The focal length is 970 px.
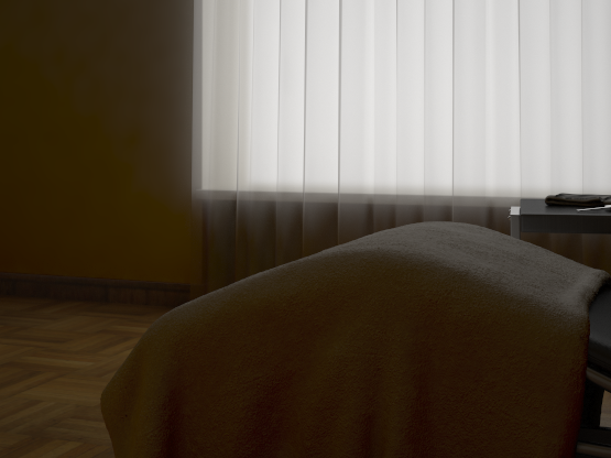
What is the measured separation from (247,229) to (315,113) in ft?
1.71

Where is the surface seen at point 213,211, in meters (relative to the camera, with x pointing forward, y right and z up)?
(3.80, -0.36, 0.07)

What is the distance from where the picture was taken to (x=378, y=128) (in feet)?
11.6

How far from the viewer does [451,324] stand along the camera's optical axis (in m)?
1.62

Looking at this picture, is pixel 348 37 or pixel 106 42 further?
pixel 106 42

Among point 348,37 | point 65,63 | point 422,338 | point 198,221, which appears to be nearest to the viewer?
point 422,338

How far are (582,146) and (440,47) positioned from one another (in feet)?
2.00

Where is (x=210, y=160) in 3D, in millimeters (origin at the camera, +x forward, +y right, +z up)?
(3782, -368, 268)

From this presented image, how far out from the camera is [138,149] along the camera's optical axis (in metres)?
4.03

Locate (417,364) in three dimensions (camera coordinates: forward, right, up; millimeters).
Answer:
(1640, 184, -219)

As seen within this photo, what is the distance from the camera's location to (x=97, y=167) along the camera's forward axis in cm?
411

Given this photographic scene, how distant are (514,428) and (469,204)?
192 centimetres

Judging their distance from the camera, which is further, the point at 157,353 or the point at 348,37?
the point at 348,37

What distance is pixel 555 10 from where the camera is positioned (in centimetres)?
327

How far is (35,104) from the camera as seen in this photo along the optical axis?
13.8 feet

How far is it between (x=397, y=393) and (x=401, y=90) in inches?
79.3

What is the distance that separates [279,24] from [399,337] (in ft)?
7.40

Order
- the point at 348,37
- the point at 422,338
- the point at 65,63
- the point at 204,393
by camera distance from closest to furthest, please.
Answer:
the point at 422,338 < the point at 204,393 < the point at 348,37 < the point at 65,63

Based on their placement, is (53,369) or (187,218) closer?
(53,369)

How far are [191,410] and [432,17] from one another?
205 centimetres

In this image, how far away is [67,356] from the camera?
10.4 feet

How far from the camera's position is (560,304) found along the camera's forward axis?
1.64m

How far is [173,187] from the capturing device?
3.98m
